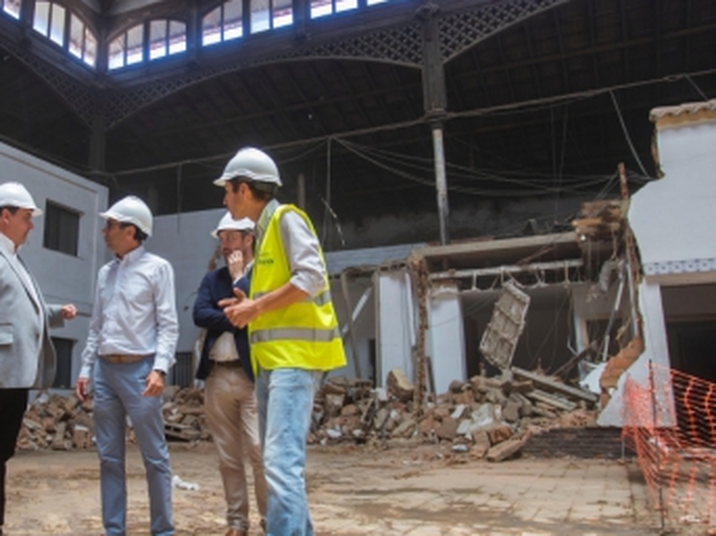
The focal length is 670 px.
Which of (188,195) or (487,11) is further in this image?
(188,195)

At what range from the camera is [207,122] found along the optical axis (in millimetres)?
19959

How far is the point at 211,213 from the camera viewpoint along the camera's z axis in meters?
18.5

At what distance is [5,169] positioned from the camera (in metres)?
14.6

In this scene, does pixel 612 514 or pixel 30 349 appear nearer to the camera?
pixel 30 349

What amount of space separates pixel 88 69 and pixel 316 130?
702cm

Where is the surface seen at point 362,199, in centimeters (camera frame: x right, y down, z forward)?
(5, -248, 2424)

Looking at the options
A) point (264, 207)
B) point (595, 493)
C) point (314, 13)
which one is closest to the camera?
point (264, 207)

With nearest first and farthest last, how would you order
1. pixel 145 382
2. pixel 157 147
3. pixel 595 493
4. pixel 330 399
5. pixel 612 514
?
pixel 145 382 → pixel 612 514 → pixel 595 493 → pixel 330 399 → pixel 157 147

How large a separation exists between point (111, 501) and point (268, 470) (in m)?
1.25

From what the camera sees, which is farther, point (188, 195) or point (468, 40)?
point (188, 195)

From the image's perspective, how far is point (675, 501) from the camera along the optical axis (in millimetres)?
5581

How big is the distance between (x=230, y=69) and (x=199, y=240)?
4.81m

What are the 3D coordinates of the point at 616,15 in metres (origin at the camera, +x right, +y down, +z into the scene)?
(5.89, -5.89, 16.50)

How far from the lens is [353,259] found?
67.5 feet

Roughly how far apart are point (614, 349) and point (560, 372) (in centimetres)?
107

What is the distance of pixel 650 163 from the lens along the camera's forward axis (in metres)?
22.0

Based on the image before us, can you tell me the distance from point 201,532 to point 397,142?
18091 mm

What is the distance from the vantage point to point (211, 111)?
1958 centimetres

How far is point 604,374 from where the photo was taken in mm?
10833

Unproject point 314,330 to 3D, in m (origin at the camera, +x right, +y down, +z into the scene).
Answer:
(-0.17, 0.23, 2.50)

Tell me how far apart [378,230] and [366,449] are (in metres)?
13.3

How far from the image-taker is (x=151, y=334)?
328cm
